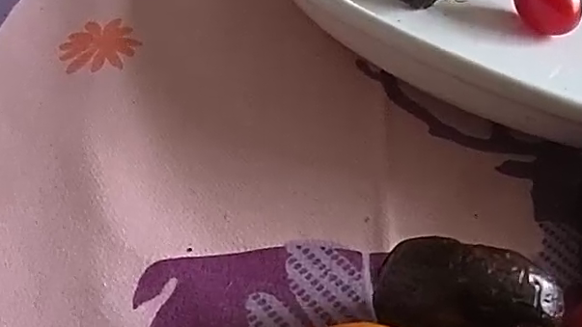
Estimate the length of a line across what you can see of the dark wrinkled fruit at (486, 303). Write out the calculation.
Physical size ≈ 4.1 cm
Edge pixels: (373, 281), (559, 318)
Size in the image = √((559 - 373)² + (318 - 281)²) = 190 px
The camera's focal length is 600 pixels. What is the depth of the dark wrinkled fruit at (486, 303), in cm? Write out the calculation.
Depth = focal length × physical size / size in the image = 600 × 4.1 / 190 = 12.9 cm
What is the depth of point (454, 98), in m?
0.177
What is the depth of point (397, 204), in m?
0.175
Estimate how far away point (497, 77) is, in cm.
15.5
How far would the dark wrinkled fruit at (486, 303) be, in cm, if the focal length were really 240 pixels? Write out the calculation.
Depth = focal length × physical size / size in the image = 240 × 4.1 / 190 = 5.2 cm
